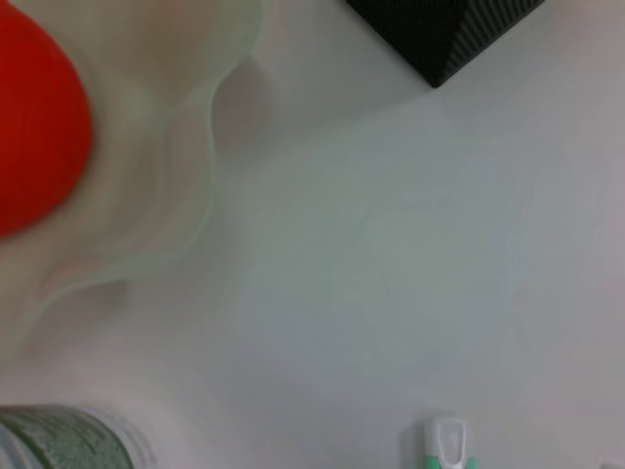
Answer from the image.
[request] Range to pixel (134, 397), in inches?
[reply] About 8.2 inches.
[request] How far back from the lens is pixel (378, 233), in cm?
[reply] The depth is 22.1 centimetres.
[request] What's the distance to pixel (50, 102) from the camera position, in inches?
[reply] 7.9 inches or so.
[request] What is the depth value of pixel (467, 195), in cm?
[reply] The camera is 22.4 centimetres from pixel (467, 195).
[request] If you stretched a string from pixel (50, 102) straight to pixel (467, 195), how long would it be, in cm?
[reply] I'd say 15.1 centimetres.
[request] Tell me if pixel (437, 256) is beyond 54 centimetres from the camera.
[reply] no
